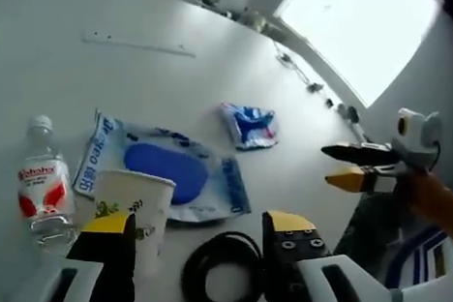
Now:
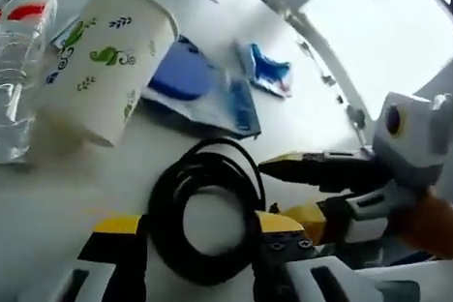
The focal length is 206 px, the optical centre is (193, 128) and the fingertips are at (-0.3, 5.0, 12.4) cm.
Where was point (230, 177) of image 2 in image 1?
[236, 251]
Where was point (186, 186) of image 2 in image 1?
[205, 263]
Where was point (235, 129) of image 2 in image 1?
[231, 213]
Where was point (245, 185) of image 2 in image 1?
[246, 253]
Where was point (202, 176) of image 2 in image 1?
[213, 258]
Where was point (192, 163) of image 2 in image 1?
[204, 252]
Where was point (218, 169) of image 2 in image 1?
[223, 250]
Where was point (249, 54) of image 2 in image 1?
[233, 122]
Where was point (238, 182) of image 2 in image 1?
[240, 253]
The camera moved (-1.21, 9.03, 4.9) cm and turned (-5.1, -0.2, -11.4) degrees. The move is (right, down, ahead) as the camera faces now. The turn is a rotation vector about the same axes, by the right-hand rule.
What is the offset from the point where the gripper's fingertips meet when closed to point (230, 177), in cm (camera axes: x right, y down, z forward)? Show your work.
In image 1: (236, 251)
Lens distortion: too large to triangulate
Estimated depth ≈ 17.3 cm
Right of the camera ≈ 3.3 cm
Down from the camera ≈ 4.2 cm
Offset = (right, down, depth) - fingertips = (3.3, 4.2, 17.3) - (-0.3, 5.0, 12.4) = (3.6, -0.8, 4.9) cm
Would the fingertips close on that exact spot? no
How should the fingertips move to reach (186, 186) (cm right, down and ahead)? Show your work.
In image 1: (205, 263)
Lens distortion: too large to triangulate
Estimated depth ≈ 14.8 cm
Right of the camera = (x - centre x) × depth / focal length = (186 - 193) × 14.8 / 206 = -0.5 cm
Down from the camera = (y - centre y) × depth / focal length = (186 - 128) × 14.8 / 206 = 4.2 cm
Offset = (right, down, depth) - fingertips = (-0.5, 4.2, 14.8) - (-0.3, 5.0, 12.4) = (-0.2, -0.8, 2.4) cm
Would the fingertips close on that exact spot? no
